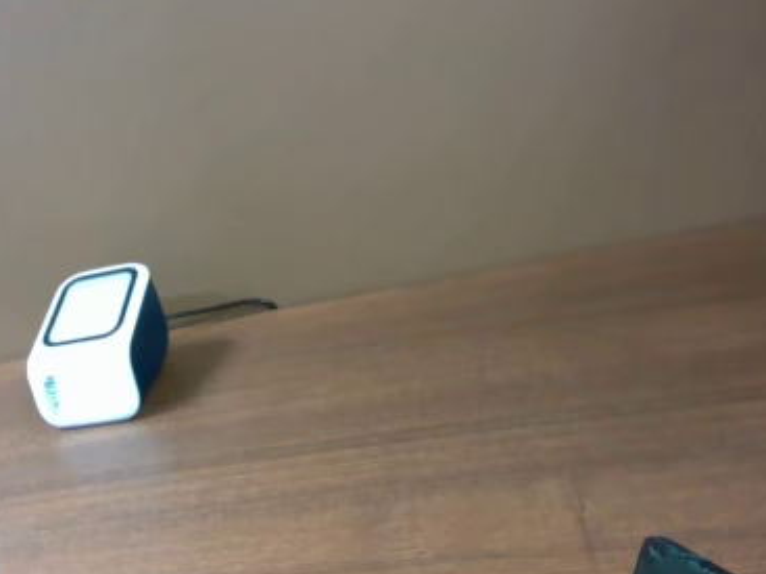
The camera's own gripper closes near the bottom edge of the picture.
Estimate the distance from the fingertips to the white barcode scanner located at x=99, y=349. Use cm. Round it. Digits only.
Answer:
44
